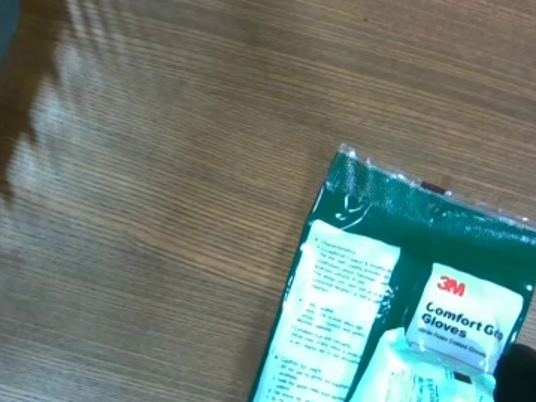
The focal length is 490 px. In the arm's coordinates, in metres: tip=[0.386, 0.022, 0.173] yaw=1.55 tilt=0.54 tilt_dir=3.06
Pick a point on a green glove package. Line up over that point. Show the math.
Green glove package: pixel (417, 262)
Spot straight below the gripper: (230, 290)
Gap right in the picture: about 0.105 m
Gap up in the picture: about 0.018 m
Picture right, in the arm's axes = (cos(yaw), sin(yaw)) = (cos(1.55), sin(1.55)) = (0.021, 1.000)
Picture up, in the arm's axes = (-sin(yaw), cos(yaw)) = (-1.000, 0.021)
Move = gap right * picture right + gap up * picture up = 0.105 * (0.021, 1.000) + 0.018 * (-1.000, 0.021) = (-0.016, 0.105) m
Goal = tip + move = (0.386, 0.022) + (-0.016, 0.105) = (0.370, 0.127) m
Distance to move = sqrt((-0.016)^2 + 0.105^2) = 0.106 m
Lined up already (within 0.02 m)? 0.106 >= 0.02, so no
